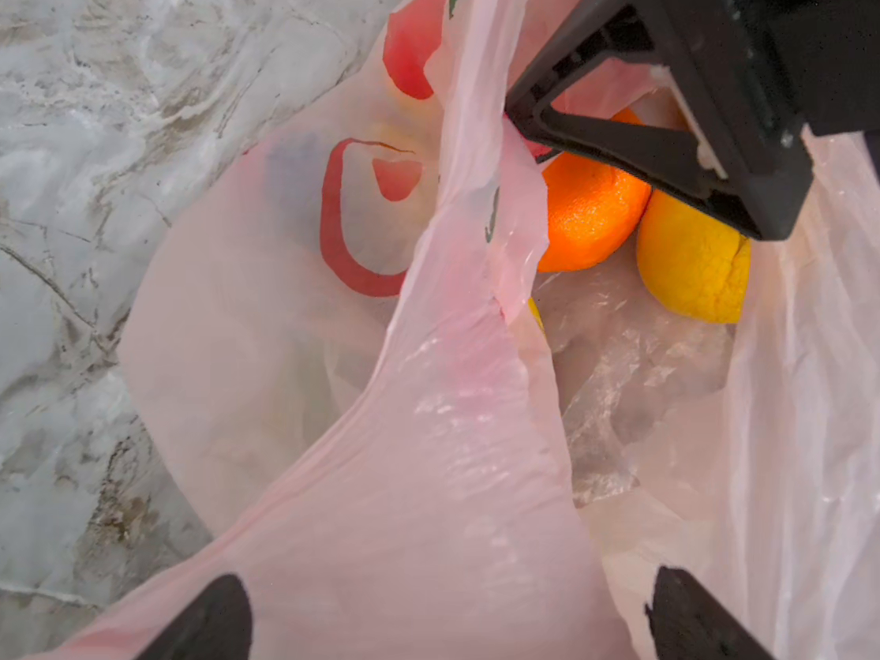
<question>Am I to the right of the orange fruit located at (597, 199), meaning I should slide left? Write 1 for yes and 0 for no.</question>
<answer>0</answer>
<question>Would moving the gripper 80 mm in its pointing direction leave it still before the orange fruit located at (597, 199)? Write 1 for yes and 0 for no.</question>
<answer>1</answer>
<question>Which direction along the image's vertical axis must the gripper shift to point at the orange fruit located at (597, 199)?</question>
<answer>Pointing the TCP at the orange fruit located at (597, 199) means moving it in the image up.</answer>
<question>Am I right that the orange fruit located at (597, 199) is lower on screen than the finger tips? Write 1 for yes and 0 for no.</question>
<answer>0.</answer>
